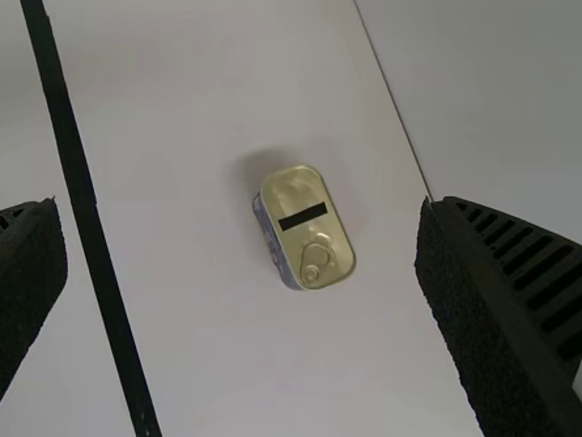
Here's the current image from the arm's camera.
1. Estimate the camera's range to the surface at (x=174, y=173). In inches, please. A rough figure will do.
It's about 18 inches away.
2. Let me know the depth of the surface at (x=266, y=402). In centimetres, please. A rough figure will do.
The camera is 43 centimetres from the surface at (x=266, y=402).
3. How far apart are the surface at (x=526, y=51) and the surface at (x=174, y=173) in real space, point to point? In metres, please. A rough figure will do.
About 0.29 metres, straight-line.
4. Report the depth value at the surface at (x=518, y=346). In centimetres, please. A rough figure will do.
It's 7 centimetres away.
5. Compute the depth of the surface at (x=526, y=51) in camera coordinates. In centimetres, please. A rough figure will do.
37 centimetres from the camera.
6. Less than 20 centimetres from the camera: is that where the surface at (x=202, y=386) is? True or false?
False
